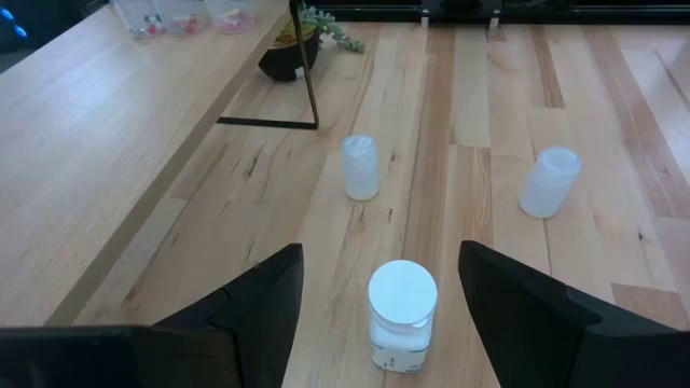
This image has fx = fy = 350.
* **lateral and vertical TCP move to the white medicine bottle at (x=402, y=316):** Right by 0.019 m, down by 0.071 m
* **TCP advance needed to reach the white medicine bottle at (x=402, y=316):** 0.061 m
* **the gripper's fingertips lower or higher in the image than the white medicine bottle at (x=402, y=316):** Higher
